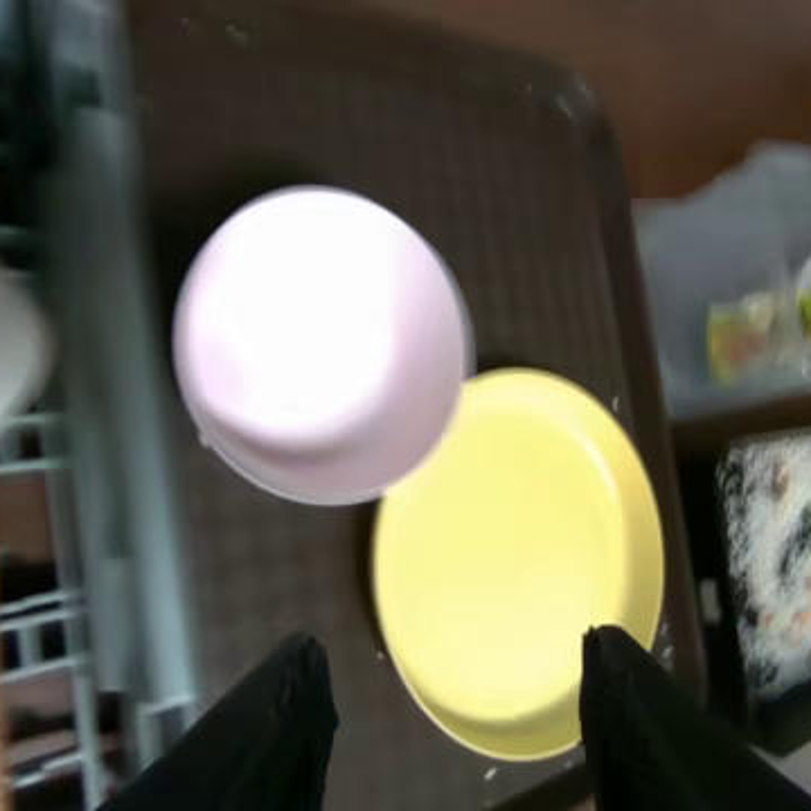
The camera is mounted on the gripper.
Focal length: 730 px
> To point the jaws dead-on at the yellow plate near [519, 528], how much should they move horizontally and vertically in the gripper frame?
right by 3.8 cm; down by 15.0 cm
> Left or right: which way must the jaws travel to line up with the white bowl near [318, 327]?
left
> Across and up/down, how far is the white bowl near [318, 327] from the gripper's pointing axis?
left by 5.6 cm; down by 3.9 cm
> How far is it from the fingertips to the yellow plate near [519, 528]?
approx. 28.6 cm
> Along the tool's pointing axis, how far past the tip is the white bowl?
approx. 23.7 cm
